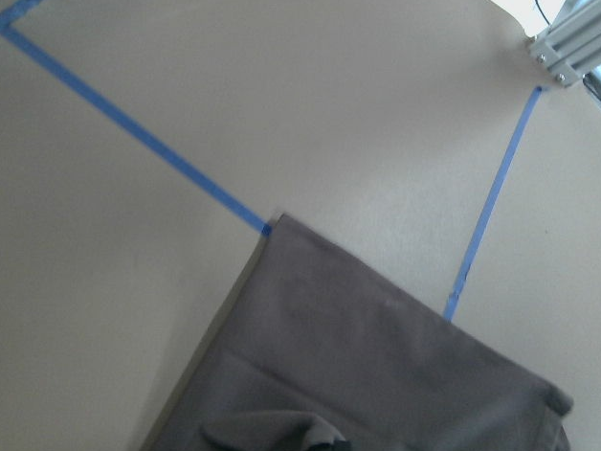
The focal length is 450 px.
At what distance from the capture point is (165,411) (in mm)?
280

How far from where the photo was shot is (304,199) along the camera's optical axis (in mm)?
358

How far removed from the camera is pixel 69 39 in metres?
0.320

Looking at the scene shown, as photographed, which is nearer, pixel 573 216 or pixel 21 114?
pixel 21 114

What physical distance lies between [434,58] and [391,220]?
19.4 centimetres

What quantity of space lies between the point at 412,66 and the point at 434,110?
1.96 inches

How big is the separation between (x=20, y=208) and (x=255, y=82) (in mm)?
198

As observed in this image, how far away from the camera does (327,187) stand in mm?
369

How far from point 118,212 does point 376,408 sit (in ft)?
0.770

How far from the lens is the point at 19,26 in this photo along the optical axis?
0.309m

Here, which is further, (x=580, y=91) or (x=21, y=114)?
(x=580, y=91)

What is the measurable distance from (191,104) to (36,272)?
0.528 feet

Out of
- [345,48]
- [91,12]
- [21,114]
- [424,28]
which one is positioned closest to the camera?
[21,114]

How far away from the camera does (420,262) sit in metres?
0.386

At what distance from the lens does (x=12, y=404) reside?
0.251 m

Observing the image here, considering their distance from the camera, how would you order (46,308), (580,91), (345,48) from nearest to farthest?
(46,308), (345,48), (580,91)

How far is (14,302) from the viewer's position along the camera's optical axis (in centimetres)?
26.5

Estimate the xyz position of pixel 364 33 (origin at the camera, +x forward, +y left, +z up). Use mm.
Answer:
(433, -62, 187)

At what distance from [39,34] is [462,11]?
42.4 cm

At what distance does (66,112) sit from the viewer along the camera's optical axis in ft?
1.004

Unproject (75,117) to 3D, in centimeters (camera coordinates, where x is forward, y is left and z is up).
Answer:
(30.7, 15.5, 7.5)

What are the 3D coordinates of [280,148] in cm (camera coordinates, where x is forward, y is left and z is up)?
(36.2, 1.6, 6.2)

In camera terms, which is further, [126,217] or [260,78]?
[260,78]
